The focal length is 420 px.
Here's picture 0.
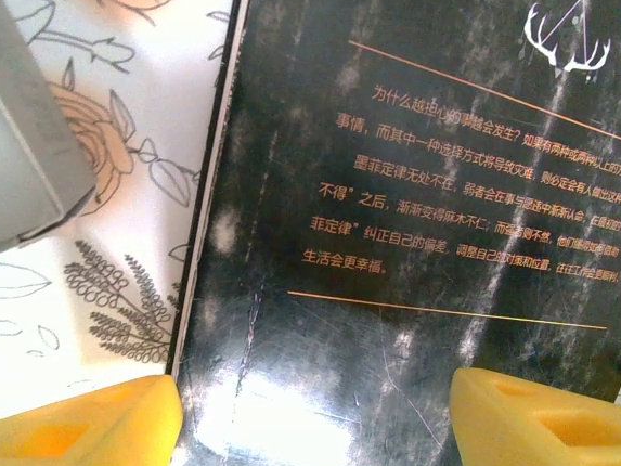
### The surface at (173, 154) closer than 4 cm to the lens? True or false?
false

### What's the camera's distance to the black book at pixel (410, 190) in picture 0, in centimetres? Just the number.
9.9

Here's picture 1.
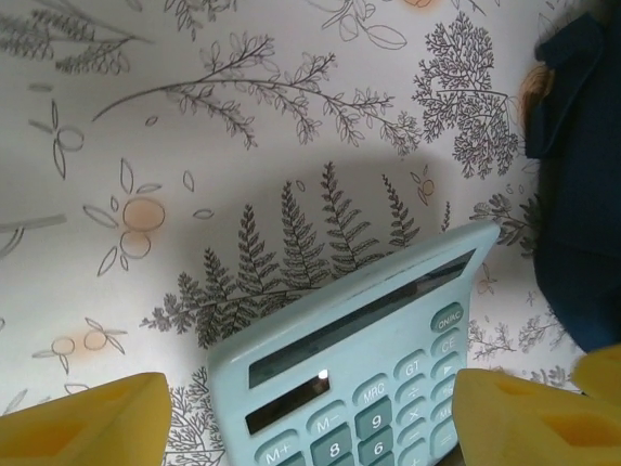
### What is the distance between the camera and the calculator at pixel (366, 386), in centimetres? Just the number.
16.5

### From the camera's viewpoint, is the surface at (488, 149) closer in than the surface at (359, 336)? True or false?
false

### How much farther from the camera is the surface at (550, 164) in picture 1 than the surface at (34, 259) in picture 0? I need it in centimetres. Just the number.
15.4

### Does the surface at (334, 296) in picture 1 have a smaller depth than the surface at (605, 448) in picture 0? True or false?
false

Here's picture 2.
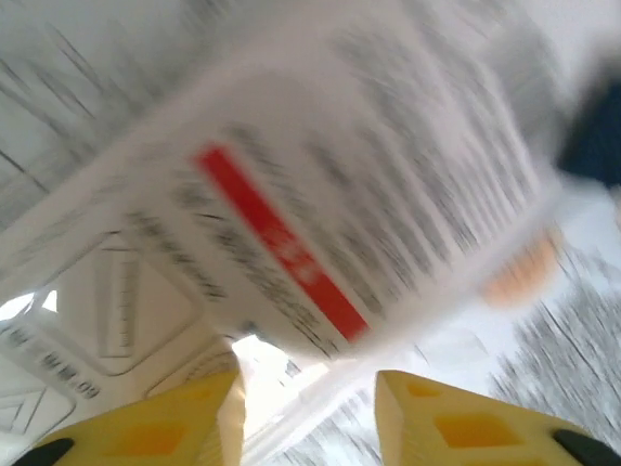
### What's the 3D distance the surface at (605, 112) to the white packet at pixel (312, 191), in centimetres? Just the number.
7.8

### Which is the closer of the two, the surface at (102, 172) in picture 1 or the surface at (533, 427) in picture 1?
surface at (533, 427) in picture 1

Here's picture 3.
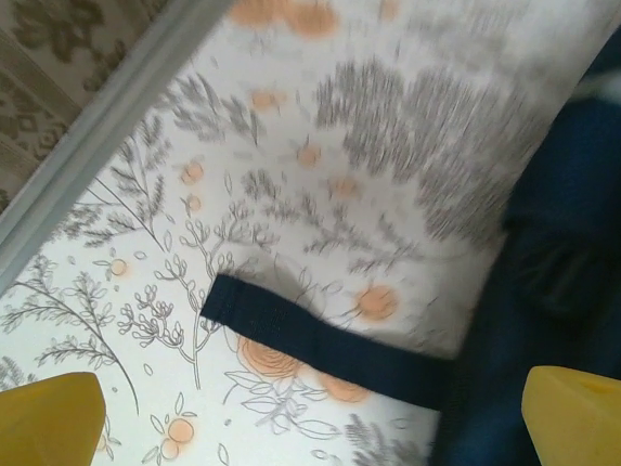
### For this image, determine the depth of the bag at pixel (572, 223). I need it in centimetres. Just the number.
18.4

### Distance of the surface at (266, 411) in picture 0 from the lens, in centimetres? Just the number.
10.2

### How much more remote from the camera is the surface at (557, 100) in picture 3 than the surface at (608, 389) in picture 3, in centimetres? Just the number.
17.3

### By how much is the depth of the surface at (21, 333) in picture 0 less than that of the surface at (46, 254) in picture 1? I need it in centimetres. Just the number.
3.1

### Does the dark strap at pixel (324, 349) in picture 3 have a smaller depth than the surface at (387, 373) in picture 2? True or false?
false

